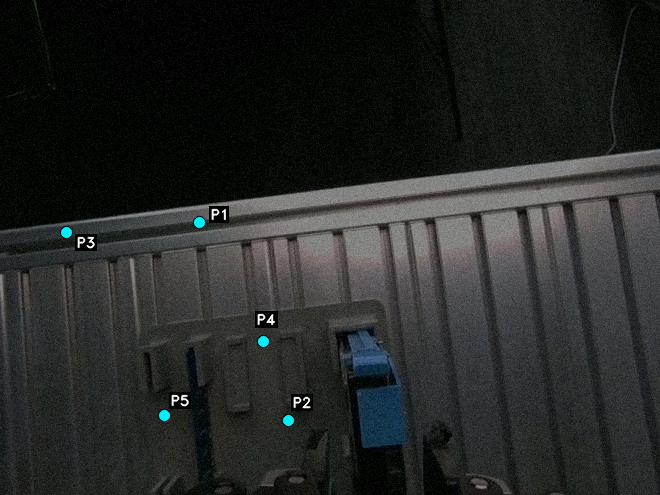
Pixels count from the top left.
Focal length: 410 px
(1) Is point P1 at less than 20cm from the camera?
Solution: no
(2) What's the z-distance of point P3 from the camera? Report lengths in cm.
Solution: 34.0cm
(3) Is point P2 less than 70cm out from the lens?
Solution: yes
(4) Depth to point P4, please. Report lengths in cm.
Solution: 33.2cm
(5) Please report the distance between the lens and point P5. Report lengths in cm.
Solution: 33.1cm
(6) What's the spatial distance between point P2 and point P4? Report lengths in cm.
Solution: 6.7cm
